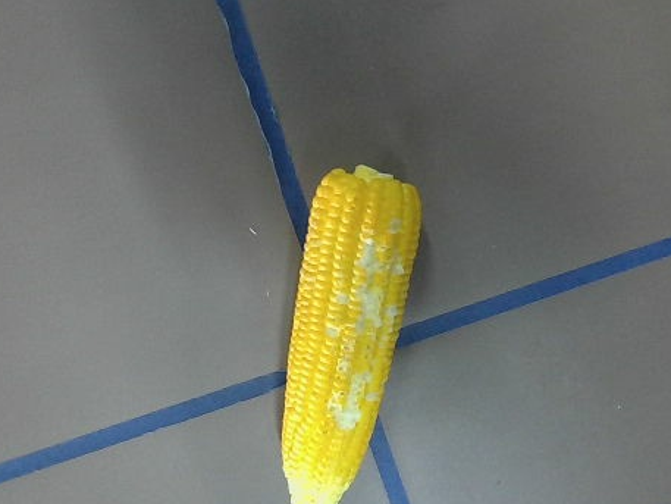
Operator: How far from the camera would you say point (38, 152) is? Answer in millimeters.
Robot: Roughly 334 millimeters from the viewpoint.
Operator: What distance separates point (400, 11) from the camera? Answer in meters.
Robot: 0.33 meters from the camera.
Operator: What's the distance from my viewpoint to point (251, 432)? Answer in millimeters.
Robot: Point (251, 432) sits about 361 millimeters away.
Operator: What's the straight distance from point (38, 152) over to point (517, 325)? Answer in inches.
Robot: Close to 10 inches.
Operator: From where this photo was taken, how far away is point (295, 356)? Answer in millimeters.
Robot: Around 321 millimeters.
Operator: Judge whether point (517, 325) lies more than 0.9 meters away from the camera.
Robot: No
